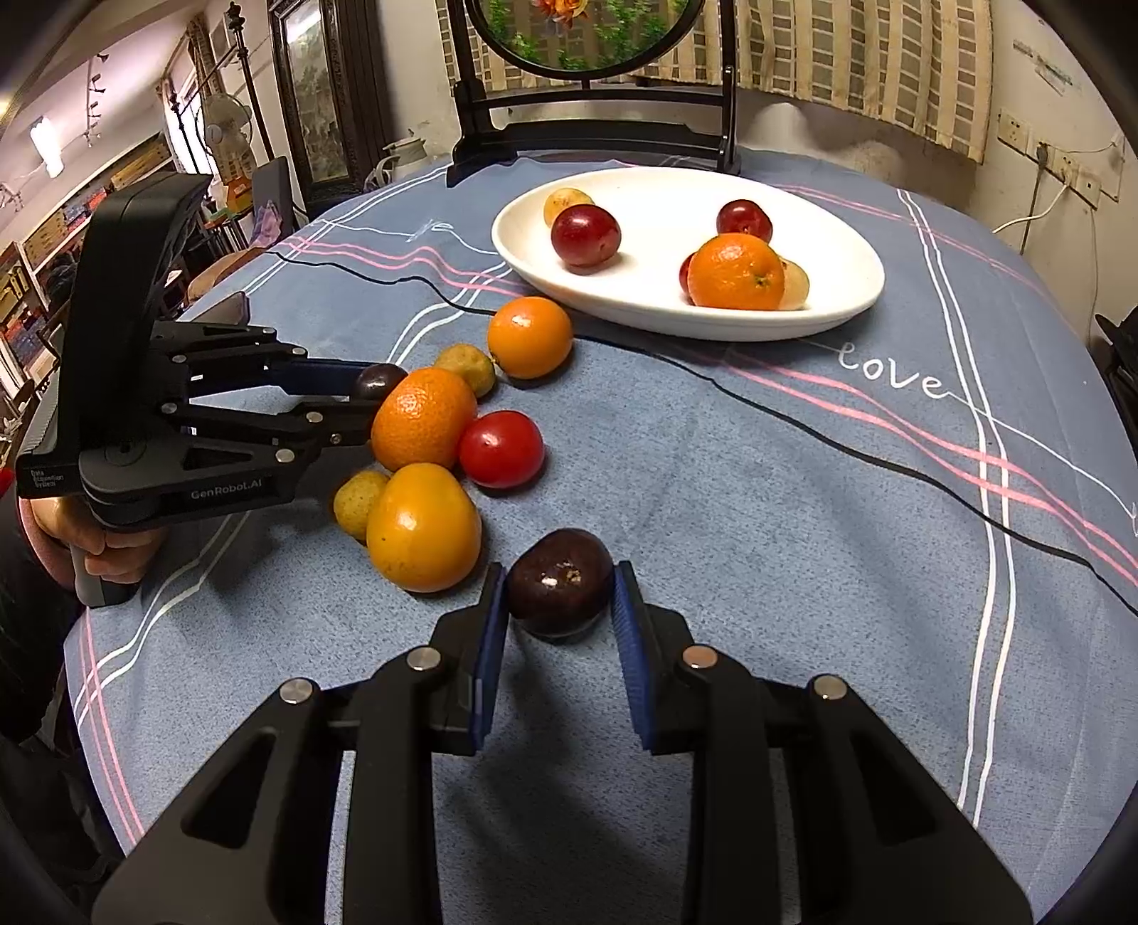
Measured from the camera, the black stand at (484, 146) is 480 mm away.
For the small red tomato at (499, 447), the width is 30 mm.
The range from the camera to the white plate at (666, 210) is 303 mm.
